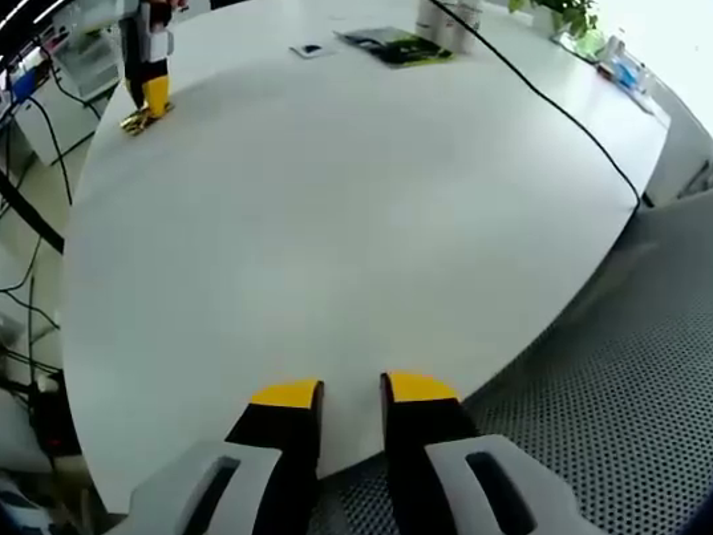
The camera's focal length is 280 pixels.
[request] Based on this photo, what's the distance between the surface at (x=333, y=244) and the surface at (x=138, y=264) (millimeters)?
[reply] Approximately 133 mm.
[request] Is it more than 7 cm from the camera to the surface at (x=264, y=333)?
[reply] Yes.
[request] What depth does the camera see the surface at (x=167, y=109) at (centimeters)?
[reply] Approximately 22.6 cm.
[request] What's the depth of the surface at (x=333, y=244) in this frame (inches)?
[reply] Approximately 6.3 in.
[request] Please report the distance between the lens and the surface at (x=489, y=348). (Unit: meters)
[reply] Approximately 0.135 m.
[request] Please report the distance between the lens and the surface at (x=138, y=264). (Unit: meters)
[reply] Approximately 0.147 m.
